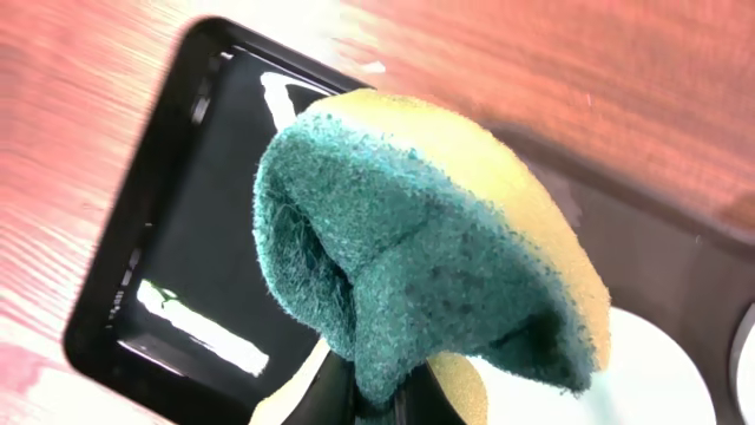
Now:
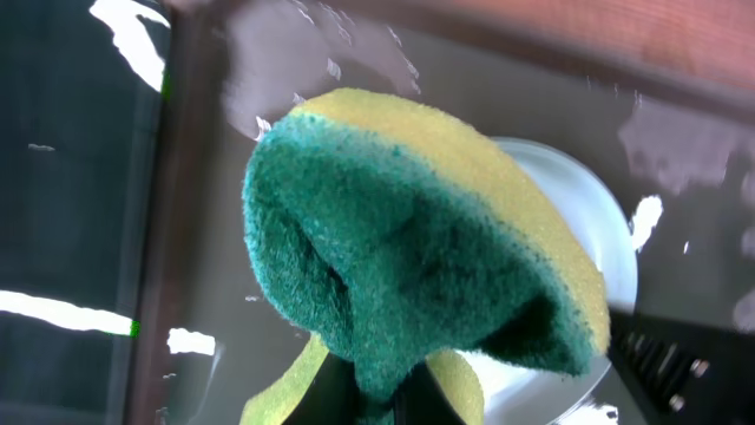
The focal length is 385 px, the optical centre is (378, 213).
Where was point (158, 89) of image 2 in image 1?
hidden
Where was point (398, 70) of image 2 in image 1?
[569, 213]
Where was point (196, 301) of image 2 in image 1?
hidden
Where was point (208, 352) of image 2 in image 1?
hidden
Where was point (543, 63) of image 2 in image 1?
[683, 231]
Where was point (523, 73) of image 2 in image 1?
[665, 235]
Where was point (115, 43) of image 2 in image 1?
hidden
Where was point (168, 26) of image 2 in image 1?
hidden
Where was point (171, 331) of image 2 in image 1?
hidden
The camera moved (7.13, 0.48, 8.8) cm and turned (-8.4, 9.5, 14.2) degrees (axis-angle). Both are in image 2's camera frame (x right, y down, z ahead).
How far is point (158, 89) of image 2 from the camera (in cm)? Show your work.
Match in image 1: hidden, so can't triangulate
Depth by eye ≈ 18.6 cm
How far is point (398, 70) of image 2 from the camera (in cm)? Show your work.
Match in image 1: (569, 213)
Lens distortion: small
Without the rotation = (569, 213) rotated by (8.4, -9.5, -14.2) degrees = (486, 121)
Shift in x = 486 − 398 = 88 px
Pixels from centre = 486 − 378 = 108 px
Depth = (focal length × move right − pixels from centre × move ahead) ÷ shift = (385 × 7.13 − 108 × 8.8) ÷ 88 = (2745.05 − 950.4) ÷ 88 = 1794.65 ÷ 88 = 20.4 cm
